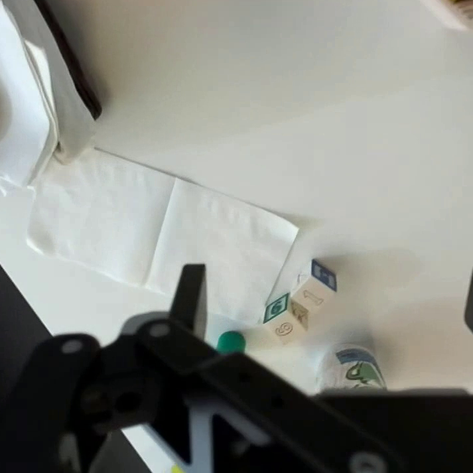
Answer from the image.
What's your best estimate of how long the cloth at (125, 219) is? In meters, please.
I'd put the cloth at (125, 219) at 0.242 meters.
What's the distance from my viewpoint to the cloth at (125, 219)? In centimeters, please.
Roughly 45.9 centimeters.
